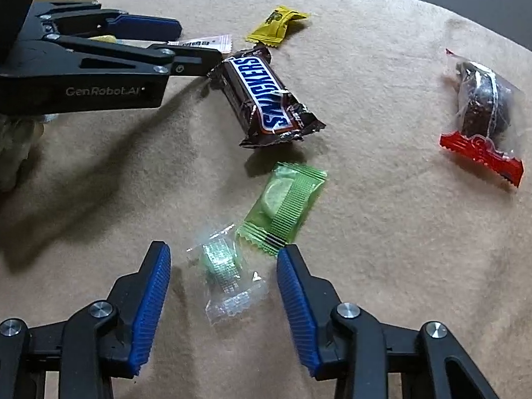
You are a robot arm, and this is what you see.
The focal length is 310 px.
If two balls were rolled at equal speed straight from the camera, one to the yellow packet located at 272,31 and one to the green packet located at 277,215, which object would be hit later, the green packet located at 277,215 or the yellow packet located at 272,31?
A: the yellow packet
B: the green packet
A

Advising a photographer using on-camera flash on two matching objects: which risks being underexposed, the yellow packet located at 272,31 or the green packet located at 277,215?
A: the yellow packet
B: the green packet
A

